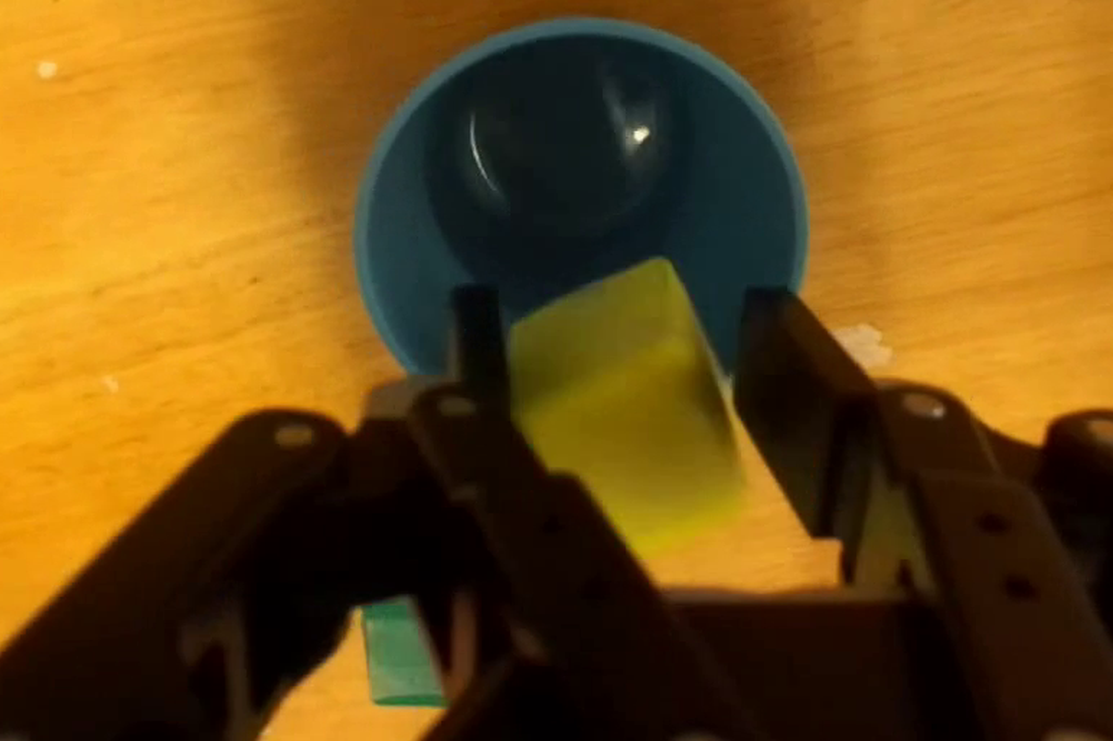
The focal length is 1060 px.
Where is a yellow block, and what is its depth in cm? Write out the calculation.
Position in the image: (627, 417)
Edges: (574, 292), (677, 544)
Apparent size = √((677 − 574)² + (544 − 292)²) = 272 px
Physical size ≈ 4.2 cm
Depth = focal length × physical size ÷ apparent size = 1060 × 4.2 ÷ 272 = 16.4 cm
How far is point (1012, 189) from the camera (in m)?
0.259
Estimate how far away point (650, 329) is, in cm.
15.7
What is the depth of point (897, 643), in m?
0.090
